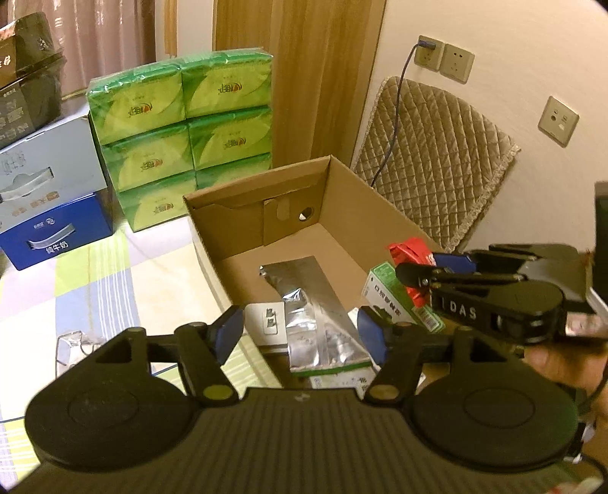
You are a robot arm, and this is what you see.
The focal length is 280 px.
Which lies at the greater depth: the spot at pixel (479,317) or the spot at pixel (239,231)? The spot at pixel (239,231)
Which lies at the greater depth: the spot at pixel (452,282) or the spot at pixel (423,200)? The spot at pixel (423,200)
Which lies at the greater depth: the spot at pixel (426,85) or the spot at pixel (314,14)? The spot at pixel (426,85)
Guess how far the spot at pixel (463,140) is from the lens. ~57.5 centimeters
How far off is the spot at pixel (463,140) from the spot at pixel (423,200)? ~20.3 centimeters
